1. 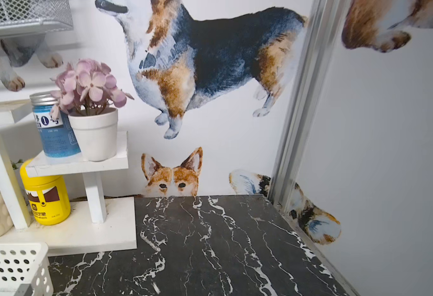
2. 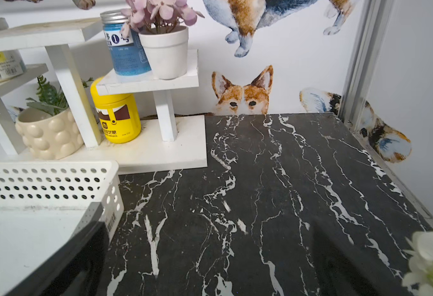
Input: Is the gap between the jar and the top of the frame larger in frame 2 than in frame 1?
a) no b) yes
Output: a
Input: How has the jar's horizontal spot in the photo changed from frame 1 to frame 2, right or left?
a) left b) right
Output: b
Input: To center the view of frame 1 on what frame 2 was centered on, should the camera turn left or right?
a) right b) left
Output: b
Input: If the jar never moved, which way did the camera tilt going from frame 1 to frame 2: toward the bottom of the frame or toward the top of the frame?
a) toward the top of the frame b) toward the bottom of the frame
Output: b
